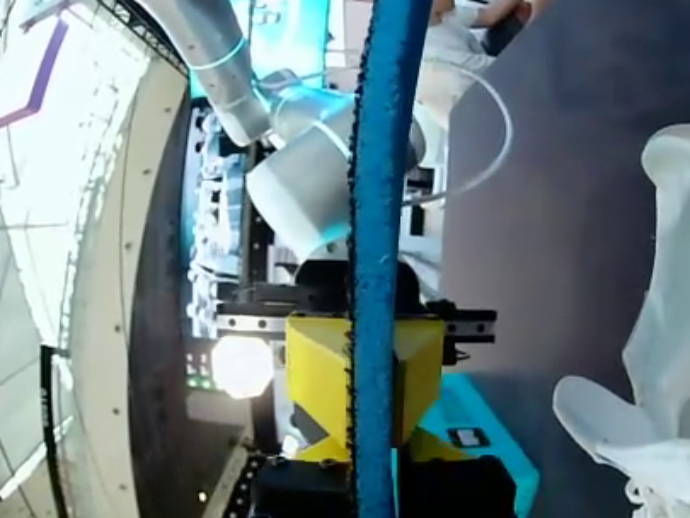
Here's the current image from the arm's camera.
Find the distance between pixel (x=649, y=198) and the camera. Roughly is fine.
Pixel (x=649, y=198) sits about 0.22 metres away.
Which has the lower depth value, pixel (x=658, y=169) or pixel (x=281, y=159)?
Pixel (x=658, y=169) is closer to the camera.
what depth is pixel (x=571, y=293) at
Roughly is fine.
I'd say 0.35 metres.
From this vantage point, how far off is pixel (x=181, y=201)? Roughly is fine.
About 6.20 metres from the camera.
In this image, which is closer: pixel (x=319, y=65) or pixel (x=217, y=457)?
Pixel (x=319, y=65) sits closer.
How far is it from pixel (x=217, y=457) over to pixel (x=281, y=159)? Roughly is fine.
Best guess: 7.93 metres.
